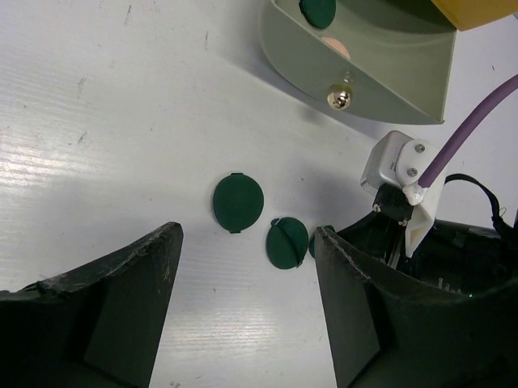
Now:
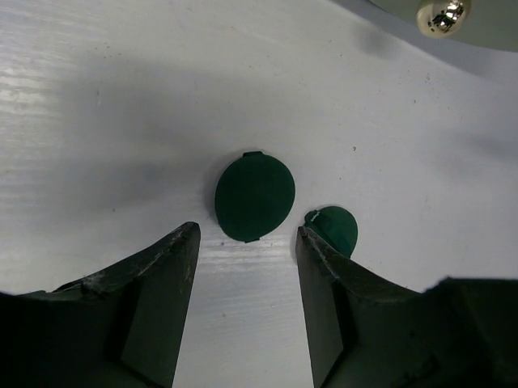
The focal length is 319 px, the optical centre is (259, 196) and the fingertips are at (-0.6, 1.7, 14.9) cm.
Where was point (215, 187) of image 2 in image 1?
[213, 193]
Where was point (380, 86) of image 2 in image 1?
[316, 141]
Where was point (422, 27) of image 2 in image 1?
[330, 104]
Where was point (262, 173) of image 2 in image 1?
[243, 186]
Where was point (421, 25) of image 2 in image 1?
[330, 103]
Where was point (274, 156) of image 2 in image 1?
[251, 176]
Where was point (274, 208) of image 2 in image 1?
[251, 211]
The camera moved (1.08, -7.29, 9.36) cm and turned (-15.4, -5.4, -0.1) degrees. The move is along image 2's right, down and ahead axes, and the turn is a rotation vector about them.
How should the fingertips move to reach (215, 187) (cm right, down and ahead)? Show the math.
Same point in image 1: (213, 193)
Lens distortion: small
Corrected for the turn = (213, 193) rotated by (15.4, 5.4, 0.1) degrees = (242, 105)
Parallax in y = 105 - 187 = -82 px
Pixels from centre = 105 - 196 = -91 px
Depth = (focal length · move down - pixels from centre · move ahead) / parallax = (319 · (-7.29) - (-91) · 9.36) / (-82) = (-2325.51 - (-851.76)) / (-82) = -1473.75 / (-82) = 18.0 cm
Right of the camera = (x - centre x) · depth / focal length = (215 - 259) · 18.0 / 319 = -2.5 cm
Down from the camera = (y - centre y) · depth / focal length = (187 - 196) · 18.0 / 319 = -0.5 cm
Offset = (right, down, depth) - fingertips = (-2.5, -0.5, 18.0) - (-0.6, 1.7, 14.9) = (-1.9, -2.2, 3.1) cm
If I closed now, would that point be between the fingertips? no
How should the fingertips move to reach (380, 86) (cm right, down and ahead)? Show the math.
Same point in image 1: (316, 141)
Lens distortion: small
Corrected for the turn = (316, 141) rotated by (15.4, 5.4, 0.1) degrees = (355, 44)
Parallax in y = 44 - 86 = -42 px
Pixels from centre = 44 - 196 = -152 px
Depth = (focal length · move down - pixels from centre · move ahead) / parallax = (319 · (-7.29) - (-152) · 9.36) / (-42) = (-2325.51 - (-1422.72)) / (-42) = -902.79 / (-42) = 21.5 cm
Right of the camera = (x - centre x) · depth / focal length = (380 - 259) · 21.5 / 319 = 8.2 cm
Down from the camera = (y - centre y) · depth / focal length = (86 - 196) · 21.5 / 319 = -7.4 cm
Offset = (right, down, depth) - fingertips = (8.2, -7.4, 21.5) - (-0.6, 1.7, 14.9) = (8.8, -9.1, 6.6) cm
If I closed now, would that point be between the fingertips? no
